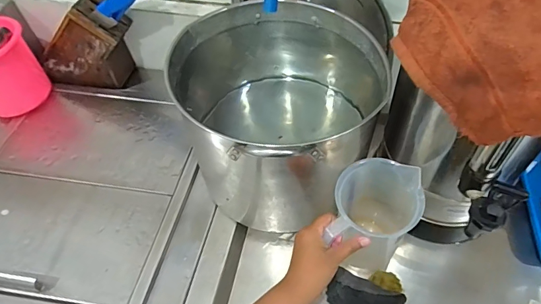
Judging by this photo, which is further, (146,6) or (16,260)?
(146,6)

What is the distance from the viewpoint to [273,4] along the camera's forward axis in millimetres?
530

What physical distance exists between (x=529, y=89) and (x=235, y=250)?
0.486 metres

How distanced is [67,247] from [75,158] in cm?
17.4

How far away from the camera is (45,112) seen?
2.823 ft

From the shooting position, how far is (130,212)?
701 millimetres

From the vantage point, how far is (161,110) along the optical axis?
2.719ft

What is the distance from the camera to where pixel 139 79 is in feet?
3.130

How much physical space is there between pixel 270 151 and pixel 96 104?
0.542m

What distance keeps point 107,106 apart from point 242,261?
1.411ft

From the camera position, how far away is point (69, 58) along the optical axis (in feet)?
2.740

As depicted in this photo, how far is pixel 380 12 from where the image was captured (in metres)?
0.672

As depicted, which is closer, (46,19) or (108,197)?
(108,197)

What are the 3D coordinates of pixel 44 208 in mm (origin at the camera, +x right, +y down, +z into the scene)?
(-384, 95, 721)

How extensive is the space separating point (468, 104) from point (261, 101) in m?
0.383

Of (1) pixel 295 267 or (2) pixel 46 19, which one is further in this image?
(2) pixel 46 19

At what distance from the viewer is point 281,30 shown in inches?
25.86

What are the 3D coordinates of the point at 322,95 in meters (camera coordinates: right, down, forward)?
(0.093, -0.101, 0.684)

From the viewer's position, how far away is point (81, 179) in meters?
0.752

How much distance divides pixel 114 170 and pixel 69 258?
164 mm

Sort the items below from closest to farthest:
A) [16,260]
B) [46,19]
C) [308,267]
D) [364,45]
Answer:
[308,267], [364,45], [16,260], [46,19]

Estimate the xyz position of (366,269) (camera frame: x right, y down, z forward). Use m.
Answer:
(0.156, 0.189, 0.626)

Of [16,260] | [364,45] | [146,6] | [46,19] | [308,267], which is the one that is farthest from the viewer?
[46,19]
